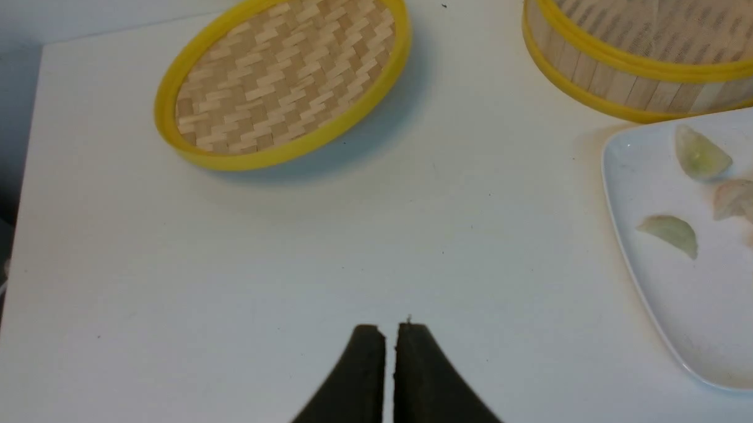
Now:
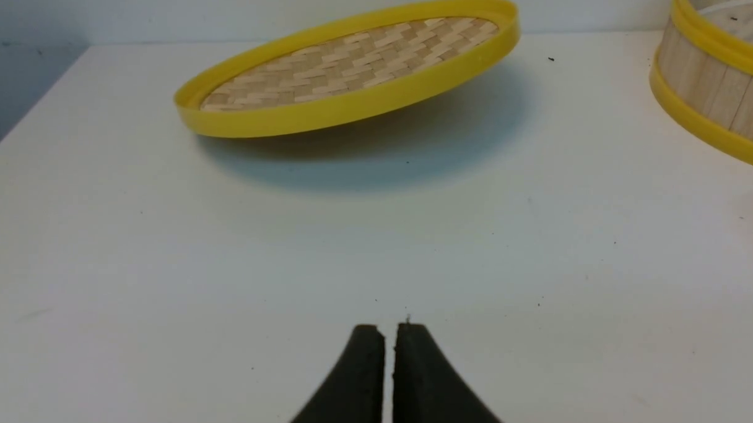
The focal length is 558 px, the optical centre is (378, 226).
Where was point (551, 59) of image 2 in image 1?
[444, 5]
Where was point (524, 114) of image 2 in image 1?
[426, 76]
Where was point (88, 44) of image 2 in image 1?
[40, 43]
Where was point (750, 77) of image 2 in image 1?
[580, 52]
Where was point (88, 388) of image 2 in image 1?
[186, 360]
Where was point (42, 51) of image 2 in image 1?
[1, 56]
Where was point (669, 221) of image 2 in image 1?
[526, 168]
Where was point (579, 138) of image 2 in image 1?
[468, 97]
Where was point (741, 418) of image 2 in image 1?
[556, 308]
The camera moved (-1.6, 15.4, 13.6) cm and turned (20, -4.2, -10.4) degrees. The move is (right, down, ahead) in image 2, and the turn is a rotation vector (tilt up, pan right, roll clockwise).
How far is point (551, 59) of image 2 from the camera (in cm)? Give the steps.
Match in image 1: (444, 5)
Lens distortion: small
With the camera's turn undone = (444, 5) rotated by (-20, 4.2, 10.4) degrees = (500, 226)
Disparity in y = 226 - 59 = 167 px
Pixels from centre = 226 - 226 = 0 px
Depth = (focal length × move down - pixels from centre × move ahead) / disparity = (558 × 15.4 - 0 × 13.6) / 167 = (8593.2 - 0) / 167 = 8593.2 / 167 = 51.5 cm
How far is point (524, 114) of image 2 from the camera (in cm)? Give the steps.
Match in image 1: (426, 76)
Lens distortion: small
With the camera's turn undone = (426, 76) rotated by (-20, 4.2, 10.4) degrees = (474, 288)
Disparity in y = 288 - 114 = 174 px
Pixels from centre = 288 - 226 = 62 px
Depth = (focal length × move down - pixels from centre × move ahead) / disparity = (558 × 15.4 - 62 × 13.6) / 174 = (8593.2 - 843.2) / 174 = 7750 / 174 = 44.5 cm
